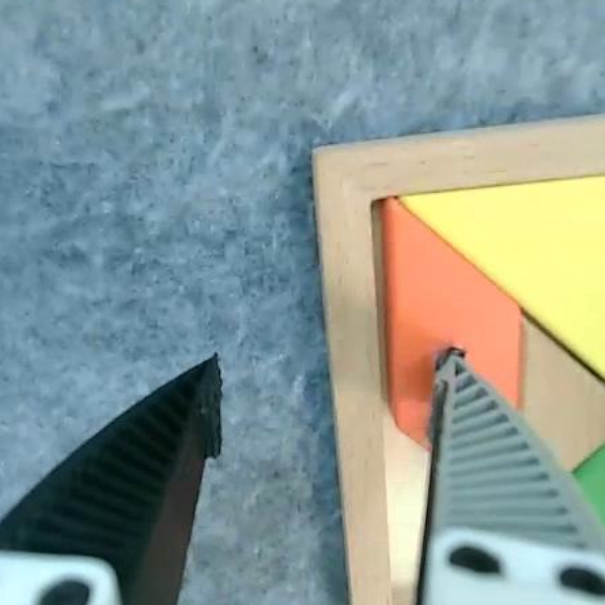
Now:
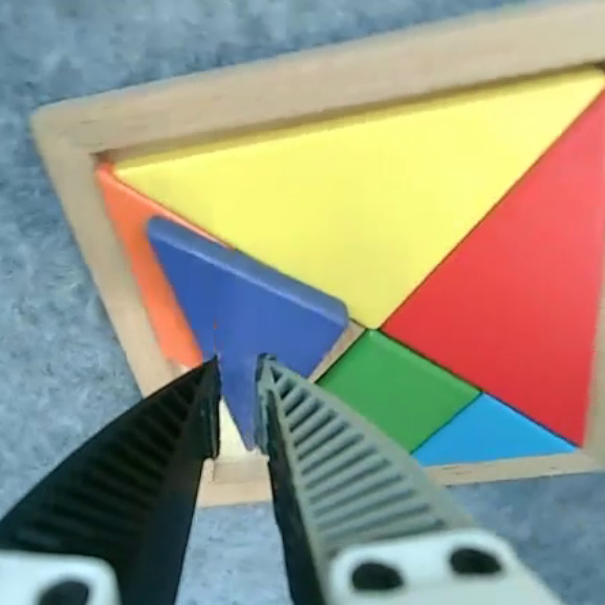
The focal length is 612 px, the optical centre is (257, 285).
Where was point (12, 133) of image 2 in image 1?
[273, 175]
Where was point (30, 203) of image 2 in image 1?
[264, 256]
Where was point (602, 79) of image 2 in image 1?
out of view
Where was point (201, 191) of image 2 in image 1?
[485, 249]
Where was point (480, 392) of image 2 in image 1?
out of view
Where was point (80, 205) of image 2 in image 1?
[341, 257]
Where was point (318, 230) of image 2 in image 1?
[602, 302]
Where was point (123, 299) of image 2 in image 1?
[355, 371]
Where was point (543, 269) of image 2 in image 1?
out of view
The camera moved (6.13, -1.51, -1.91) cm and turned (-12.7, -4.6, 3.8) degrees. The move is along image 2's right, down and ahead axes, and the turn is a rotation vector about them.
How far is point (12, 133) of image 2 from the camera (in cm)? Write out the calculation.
Match in image 1: (273, 175)
Lens distortion: small
Without the rotation = (273, 175) rotated by (12.7, 4.6, -3.8) degrees = (313, 23)
Shift in x = 313 − 12 = 301 px
Pixels from centre = 313 − 257 = 56 px
Depth = (focal length × move right − pixels from centre × move ahead) / shift = (612 × 6.13 − 56 × (-1.91)) / 301 = (3751.56 − (-106.96)) / 301 = 3858.52 / 301 = 12.8 cm
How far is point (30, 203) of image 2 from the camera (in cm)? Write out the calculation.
Match in image 1: (264, 256)
Lens distortion: small
Without the rotation = (264, 256) rotated by (12.7, 4.6, -3.8) degrees = (308, 114)
Shift in x = 308 − 30 = 278 px
Pixels from centre = 308 − 257 = 51 px
Depth = (focal length × move right − pixels from centre × move ahead) / shift = (612 × 6.13 − 51 × (-1.91)) / 278 = (3751.56 − (-97.41)) / 278 = 3848.97 / 278 = 13.8 cm
